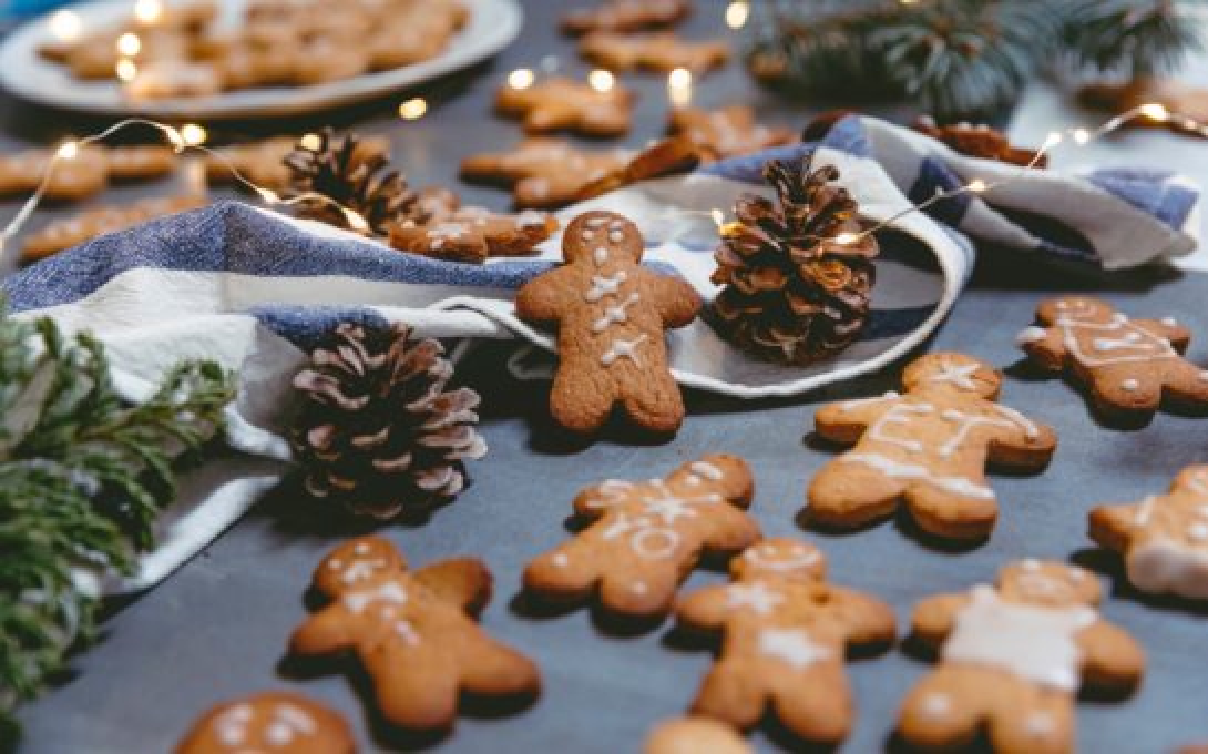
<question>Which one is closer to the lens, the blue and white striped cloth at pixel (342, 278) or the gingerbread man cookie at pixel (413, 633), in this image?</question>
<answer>The gingerbread man cookie is in front.</answer>
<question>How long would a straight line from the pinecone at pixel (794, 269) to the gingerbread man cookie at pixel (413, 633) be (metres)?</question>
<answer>Estimated: 0.226 m.</answer>
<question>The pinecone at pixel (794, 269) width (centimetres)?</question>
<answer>About 6.3 cm, judging by the image.</answer>
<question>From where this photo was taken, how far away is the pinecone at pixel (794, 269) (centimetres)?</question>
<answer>Its depth is about 77.5 cm.</answer>
